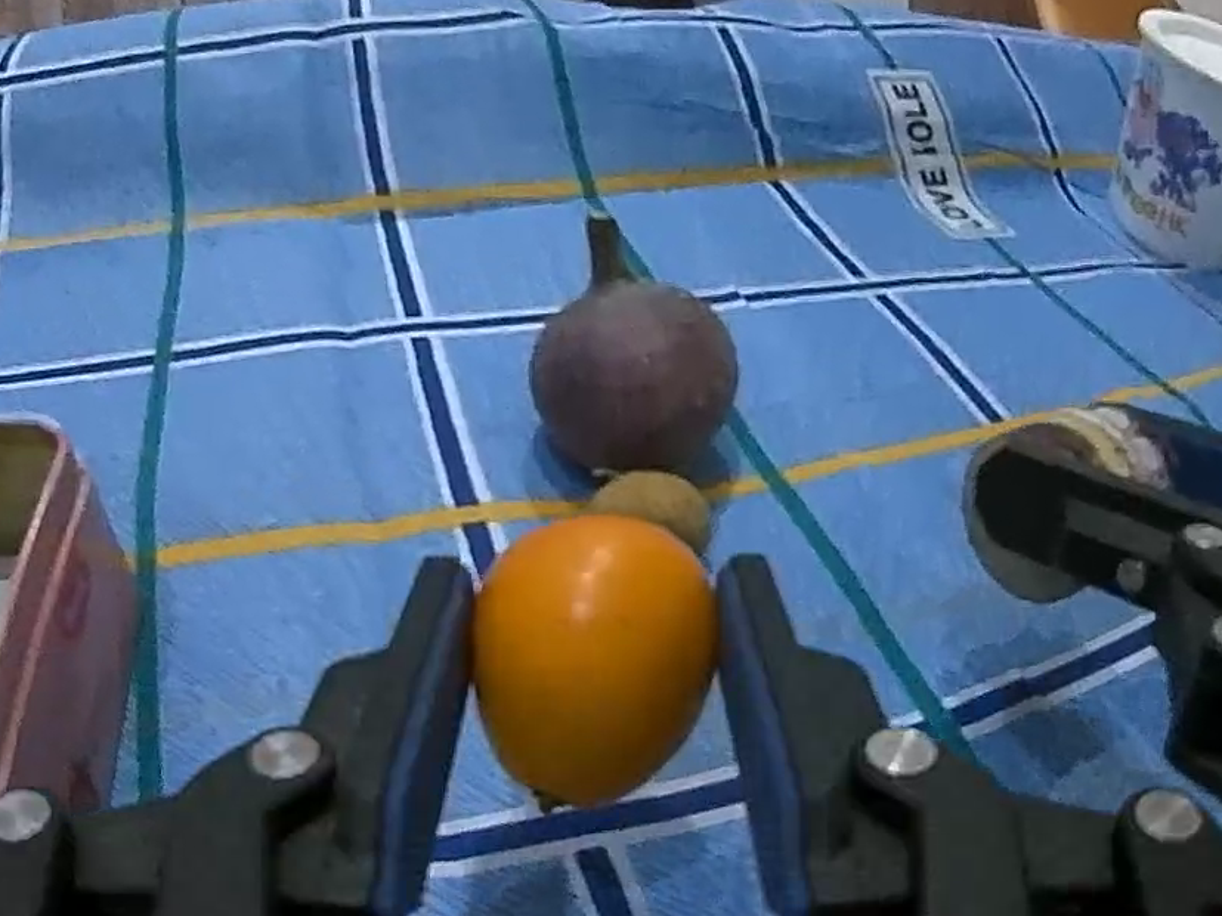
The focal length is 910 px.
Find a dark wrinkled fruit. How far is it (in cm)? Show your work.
Location: (631, 374)
Edges: (547, 322), (732, 398)
Apparent size = √((732 − 547)² + (398 − 322)²) = 200 px
Physical size ≈ 4.6 cm
Distance = focal length × physical size / apparent size = 910 × 4.6 / 200 = 20.9 cm
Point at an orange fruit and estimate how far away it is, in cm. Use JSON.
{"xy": [599, 613], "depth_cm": 10.6}
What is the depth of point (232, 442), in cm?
21.8
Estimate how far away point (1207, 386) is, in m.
0.263
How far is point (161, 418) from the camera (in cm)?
22.3
